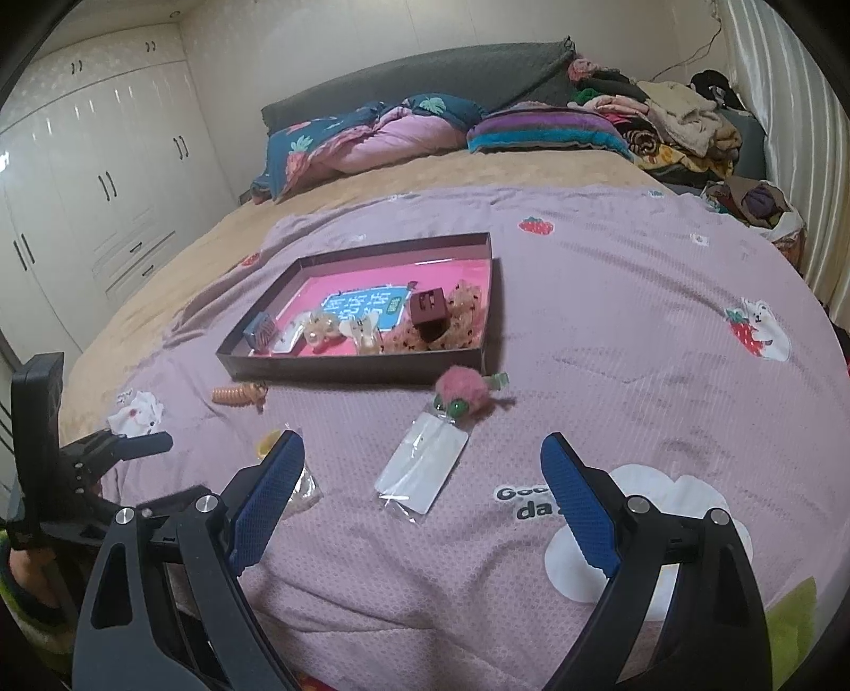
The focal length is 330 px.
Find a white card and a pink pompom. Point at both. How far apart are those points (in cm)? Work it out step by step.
White card: at (414, 476), depth ≈ 20.9 cm
Pink pompom: at (461, 382), depth ≈ 23.9 cm
Offset in the image plane ≈ 7.0 cm
Depth offset = 23.9 − 20.9 = 3.0 cm
Distance = √(offset in the image plane² + depth offset²) = √(7.0² + 3.0²) = 7.6 cm
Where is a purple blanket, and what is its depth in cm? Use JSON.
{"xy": [627, 342], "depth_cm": 25.9}
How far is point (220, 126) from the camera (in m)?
1.937
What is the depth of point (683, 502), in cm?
14.5
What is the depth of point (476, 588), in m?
0.149
